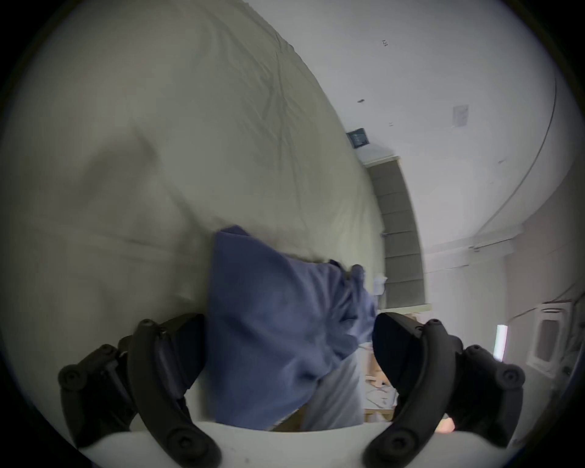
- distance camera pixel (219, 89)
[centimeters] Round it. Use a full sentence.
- Seen from the camera, pixel (219, 89) lies at a depth of 14 centimeters.
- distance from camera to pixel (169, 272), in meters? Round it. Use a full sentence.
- Relative to the camera, pixel (169, 272) sits at a depth of 0.09 meters.
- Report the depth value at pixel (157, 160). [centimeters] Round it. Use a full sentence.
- From where the picture was taken, pixel (157, 160) is about 9 centimeters away.
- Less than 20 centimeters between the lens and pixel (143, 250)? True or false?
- True.
